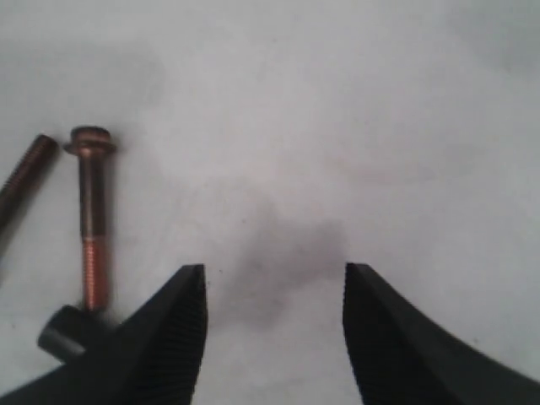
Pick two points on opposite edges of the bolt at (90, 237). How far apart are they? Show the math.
True size ≈ 7.1 cm
Edge pixels: (90, 126), (90, 310)
Size in the image = 310 − 126 = 184 px
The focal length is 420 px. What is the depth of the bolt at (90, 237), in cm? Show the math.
Distance from the camera = focal length × true size / size in the image = 420 × 7.1 / 184 = 16.2 cm
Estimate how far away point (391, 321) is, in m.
0.09
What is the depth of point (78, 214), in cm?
17.7
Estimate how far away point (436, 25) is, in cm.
21.3
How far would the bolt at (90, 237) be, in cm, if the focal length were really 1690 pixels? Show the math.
Distance from the camera = focal length × true size / size in the image = 1690 × 7.1 / 184 = 65.2 cm
